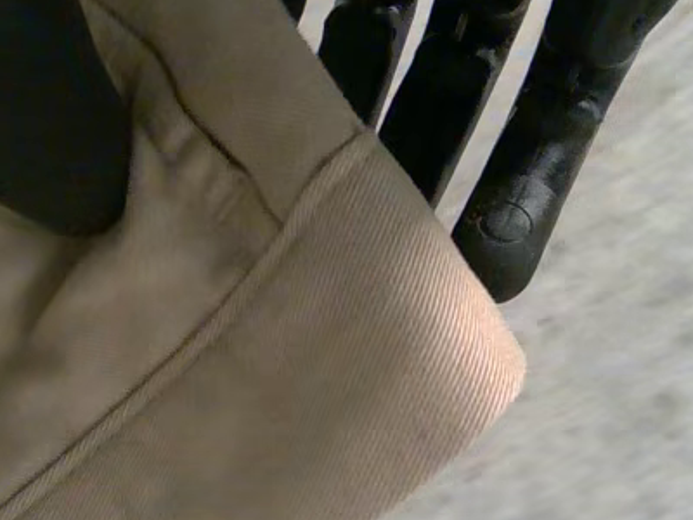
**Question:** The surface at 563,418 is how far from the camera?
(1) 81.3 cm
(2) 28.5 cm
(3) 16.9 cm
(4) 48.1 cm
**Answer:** 4

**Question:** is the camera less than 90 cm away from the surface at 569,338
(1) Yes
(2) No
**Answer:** 1

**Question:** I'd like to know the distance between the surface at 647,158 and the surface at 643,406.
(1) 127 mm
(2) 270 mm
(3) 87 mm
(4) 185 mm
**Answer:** 4

